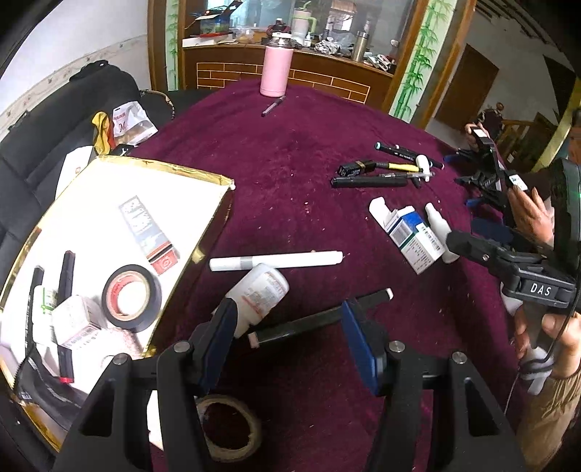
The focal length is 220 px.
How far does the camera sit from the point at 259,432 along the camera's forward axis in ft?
0.378

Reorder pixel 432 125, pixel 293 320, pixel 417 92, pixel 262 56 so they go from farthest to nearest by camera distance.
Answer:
pixel 432 125 > pixel 417 92 > pixel 262 56 > pixel 293 320

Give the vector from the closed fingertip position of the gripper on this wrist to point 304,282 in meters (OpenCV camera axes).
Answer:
(0.014, 0.002, 0.084)

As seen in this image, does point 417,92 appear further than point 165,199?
Yes

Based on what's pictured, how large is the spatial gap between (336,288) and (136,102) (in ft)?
3.964

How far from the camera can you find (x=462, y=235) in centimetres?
13.6

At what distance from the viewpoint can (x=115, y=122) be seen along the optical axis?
2.213 feet

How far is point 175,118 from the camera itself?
0.362 m

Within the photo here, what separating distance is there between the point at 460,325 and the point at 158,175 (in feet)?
1.380

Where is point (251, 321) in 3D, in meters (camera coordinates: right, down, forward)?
(-0.030, 0.060, 0.165)

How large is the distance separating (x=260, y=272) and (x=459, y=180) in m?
0.516

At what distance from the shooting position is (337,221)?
271 mm

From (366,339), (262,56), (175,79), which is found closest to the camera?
(366,339)

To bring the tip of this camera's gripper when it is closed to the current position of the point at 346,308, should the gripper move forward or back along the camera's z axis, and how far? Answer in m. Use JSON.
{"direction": "back", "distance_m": 0.025}

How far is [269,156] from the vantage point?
0.323m

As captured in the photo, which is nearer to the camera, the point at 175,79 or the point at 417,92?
the point at 417,92

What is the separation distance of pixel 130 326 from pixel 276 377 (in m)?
0.129

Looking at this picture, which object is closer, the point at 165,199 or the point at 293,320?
the point at 293,320

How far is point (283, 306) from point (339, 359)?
0.232 ft

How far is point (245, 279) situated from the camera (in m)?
0.178

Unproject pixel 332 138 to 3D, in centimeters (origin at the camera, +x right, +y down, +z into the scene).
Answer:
(8.2, -20.6, 39.4)

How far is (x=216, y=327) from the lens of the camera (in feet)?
0.288

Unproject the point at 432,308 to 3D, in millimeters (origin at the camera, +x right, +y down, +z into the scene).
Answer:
(170, 77, 220)

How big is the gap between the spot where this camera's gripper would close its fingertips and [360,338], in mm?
56

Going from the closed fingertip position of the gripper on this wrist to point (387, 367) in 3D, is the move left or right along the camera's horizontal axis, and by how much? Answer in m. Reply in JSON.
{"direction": "right", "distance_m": 0.035}

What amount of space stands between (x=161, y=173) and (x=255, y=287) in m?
0.181

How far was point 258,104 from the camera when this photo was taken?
0.444 m
